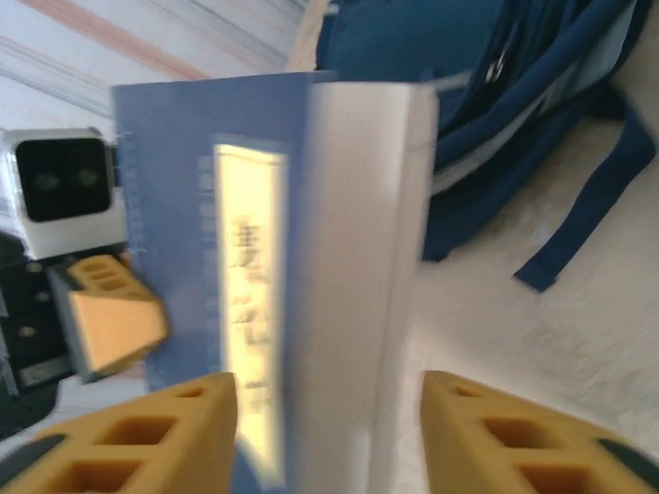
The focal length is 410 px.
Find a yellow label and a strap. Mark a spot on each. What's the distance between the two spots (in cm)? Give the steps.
Yellow label: pixel (250, 175), depth ≈ 10.1 cm
Strap: pixel (634, 149), depth ≈ 23.5 cm
Difference in the image plane ≈ 20.3 cm
Depth difference = 23.5 − 10.1 = 13.4 cm
Total distance = √(difference in the image plane² + depth difference²) = √(20.3² + 13.4²) = 24.3 cm
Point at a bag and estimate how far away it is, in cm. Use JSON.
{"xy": [518, 69], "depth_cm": 25.5}
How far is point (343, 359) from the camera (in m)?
0.096
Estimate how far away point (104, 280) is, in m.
0.177
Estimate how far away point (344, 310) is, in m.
0.093
